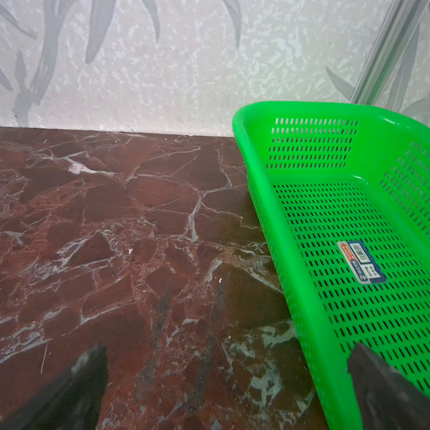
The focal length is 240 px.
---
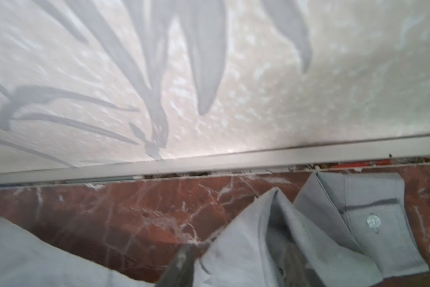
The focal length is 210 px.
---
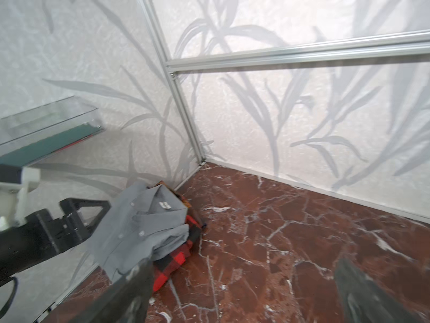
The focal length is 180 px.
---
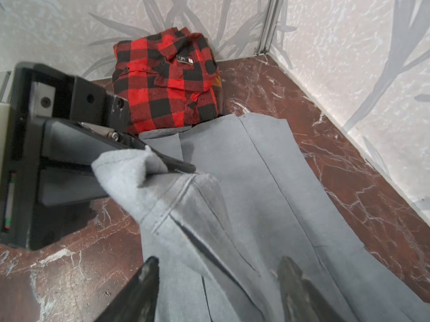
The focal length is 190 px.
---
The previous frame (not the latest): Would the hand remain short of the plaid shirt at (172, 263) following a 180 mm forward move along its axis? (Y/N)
Y
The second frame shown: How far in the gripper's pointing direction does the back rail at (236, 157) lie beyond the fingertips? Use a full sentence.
Counting only the direction the gripper points, the back rail at (236, 157) is ahead of the jaw tips by 188 mm.
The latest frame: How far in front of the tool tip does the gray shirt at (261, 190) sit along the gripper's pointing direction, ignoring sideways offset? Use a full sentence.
The forward offset of the gray shirt at (261, 190) from the gripper's fingertips along the gripper's axis is 233 mm.
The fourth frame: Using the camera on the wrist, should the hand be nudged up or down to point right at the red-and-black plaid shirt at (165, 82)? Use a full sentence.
In the gripper's camera frame, the direction toward the red-and-black plaid shirt at (165, 82) is up.
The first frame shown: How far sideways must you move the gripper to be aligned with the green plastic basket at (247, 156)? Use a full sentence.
The horizontal offset in the image from the tool tip to the green plastic basket at (247, 156) is 24 mm right.
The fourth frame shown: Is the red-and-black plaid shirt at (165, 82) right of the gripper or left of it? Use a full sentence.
With respect to the fingers, the red-and-black plaid shirt at (165, 82) is located on the left.
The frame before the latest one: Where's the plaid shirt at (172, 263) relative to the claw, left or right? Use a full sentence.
Horizontally, the plaid shirt at (172, 263) is offset from the gripper to the left.
